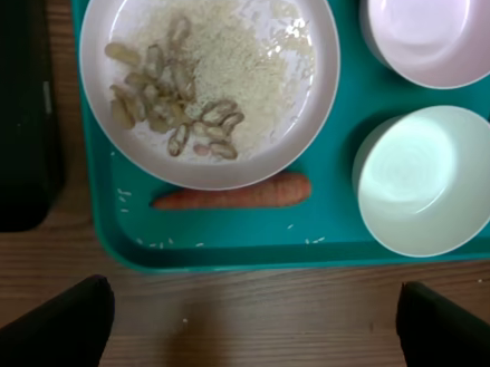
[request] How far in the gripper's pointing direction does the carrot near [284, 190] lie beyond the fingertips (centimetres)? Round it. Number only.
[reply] 18
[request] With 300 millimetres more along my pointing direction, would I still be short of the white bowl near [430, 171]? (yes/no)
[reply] No.
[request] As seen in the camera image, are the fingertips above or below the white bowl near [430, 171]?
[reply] Below.
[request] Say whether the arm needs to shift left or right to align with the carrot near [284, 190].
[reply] right
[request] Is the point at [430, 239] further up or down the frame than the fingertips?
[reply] Up.
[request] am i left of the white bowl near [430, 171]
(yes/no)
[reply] Yes.
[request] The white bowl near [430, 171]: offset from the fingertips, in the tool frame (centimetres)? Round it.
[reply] right by 15, down by 7, forward by 21
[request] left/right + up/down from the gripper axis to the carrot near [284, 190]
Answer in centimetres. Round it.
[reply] right by 2, down by 7
